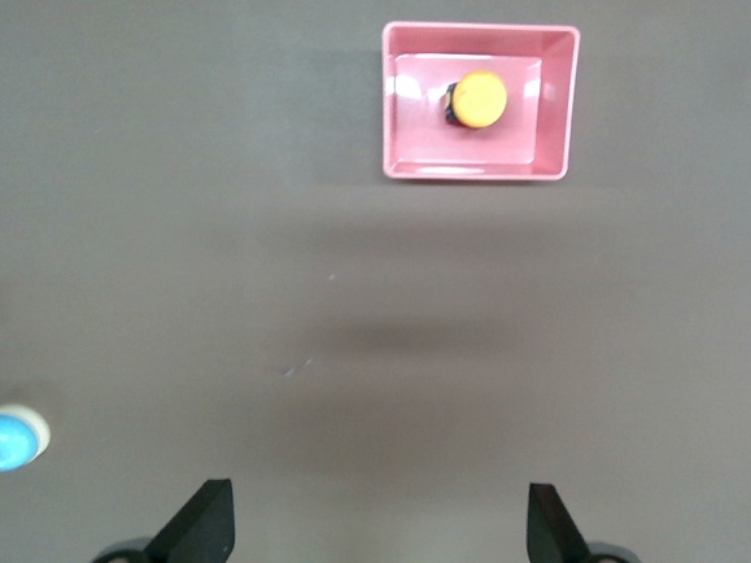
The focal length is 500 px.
true width of the yellow cap	4.0 cm
depth to the shallow pink plastic tray	42.4 cm
